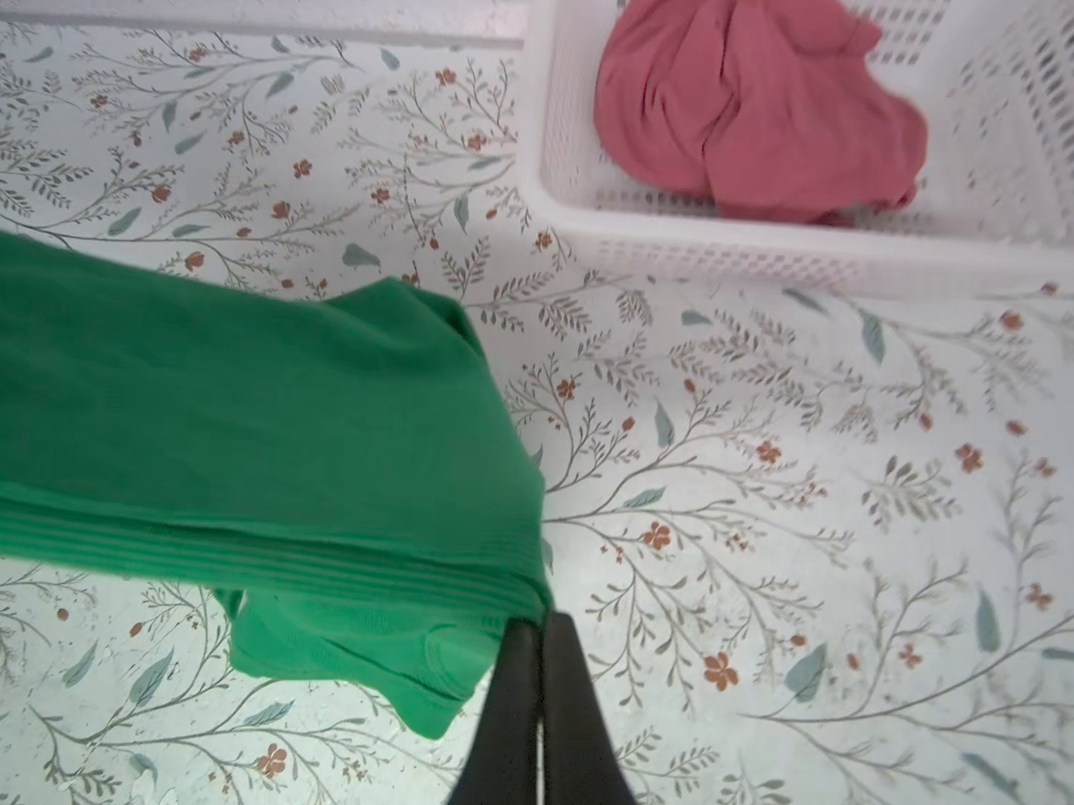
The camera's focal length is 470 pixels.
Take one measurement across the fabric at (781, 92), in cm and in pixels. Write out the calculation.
Actual size ≈ 23.2 cm
Opposite edges: (598, 78), (909, 103)
Size in the image = √((909 - 598)² + (103 - 78)²) = 312 px
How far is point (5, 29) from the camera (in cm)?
45.6
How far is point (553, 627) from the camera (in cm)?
8.6
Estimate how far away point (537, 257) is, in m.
0.360
